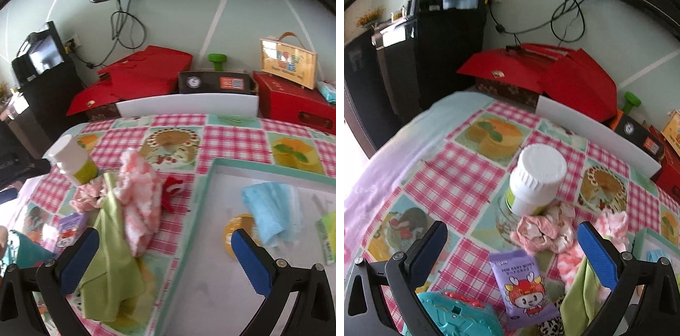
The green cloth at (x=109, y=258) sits 138 mm from the camera.
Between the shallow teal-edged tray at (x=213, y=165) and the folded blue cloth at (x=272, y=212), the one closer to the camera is the folded blue cloth.
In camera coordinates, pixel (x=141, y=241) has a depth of 155 mm.
